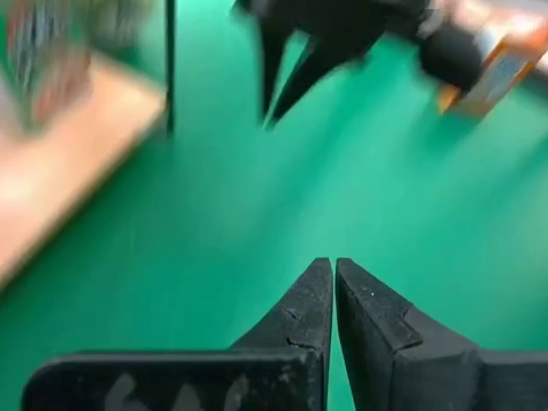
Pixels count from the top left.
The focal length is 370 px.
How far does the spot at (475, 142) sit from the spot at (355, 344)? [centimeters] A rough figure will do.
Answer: 50 centimetres
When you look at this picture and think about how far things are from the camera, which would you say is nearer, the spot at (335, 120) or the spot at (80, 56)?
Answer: the spot at (80, 56)
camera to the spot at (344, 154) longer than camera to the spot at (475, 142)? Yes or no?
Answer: no
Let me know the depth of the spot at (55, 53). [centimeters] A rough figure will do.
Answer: 28 centimetres
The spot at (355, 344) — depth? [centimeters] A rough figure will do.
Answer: 8 centimetres
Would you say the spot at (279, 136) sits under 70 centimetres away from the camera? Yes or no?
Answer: yes
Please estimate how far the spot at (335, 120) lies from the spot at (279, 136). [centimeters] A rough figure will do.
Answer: 8 centimetres
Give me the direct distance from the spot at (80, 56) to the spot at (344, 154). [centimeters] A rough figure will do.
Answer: 27 centimetres
